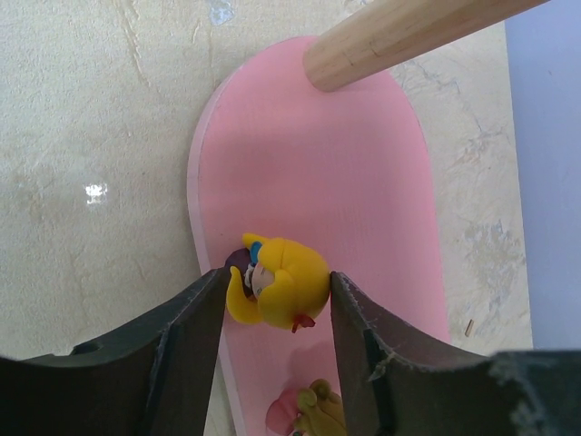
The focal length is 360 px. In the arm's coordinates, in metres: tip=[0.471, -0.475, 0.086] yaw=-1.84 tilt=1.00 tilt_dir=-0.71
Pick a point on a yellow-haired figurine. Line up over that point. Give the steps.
Yellow-haired figurine: pixel (281, 282)
Spot straight below the gripper: (276, 279)
Error right in the picture ≈ -0.007 m
Error up in the picture ≈ 0.001 m
Picture right, in the arm's axes = (cos(yaw), sin(yaw)) = (cos(-1.84), sin(-1.84)) = (-0.266, -0.964)
Picture up, in the arm's axes = (-sin(yaw), cos(yaw)) = (0.964, -0.266)
Move = error right · picture right + error up · picture up = -0.007 · (-0.266, -0.964) + 0.001 · (0.964, -0.266) = (0.003, 0.006) m
New position = tip + move = (0.471, -0.475) + (0.003, 0.006) = (0.474, -0.469) m
Length of the move = √(0.003² + 0.006²) = 0.007 m
Lined up already (within 0.02 m)? 0.007 < 0.02, so yes
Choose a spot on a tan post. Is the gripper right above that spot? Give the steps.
Tan post: pixel (399, 36)
Spot straight below the gripper: (276, 279)
Error right in the picture ≈ 0.038 m
Error up in the picture ≈ 0.101 m
Picture right, in the arm's axes = (cos(yaw), sin(yaw)) = (cos(-1.84), sin(-1.84)) = (-0.266, -0.964)
Picture up, in the arm's axes = (-sin(yaw), cos(yaw)) = (0.964, -0.266)
Move = error right · picture right + error up · picture up = 0.038 · (-0.266, -0.964) + 0.101 · (0.964, -0.266) = (0.087, -0.063) m
New position = tip + move = (0.471, -0.475) + (0.087, -0.063) = (0.558, -0.538) m
Length of the move = √(0.087² + (-0.063)²) = 0.107 m
Lined up (within 0.02 m)? 0.107 ≥ 0.02, so no
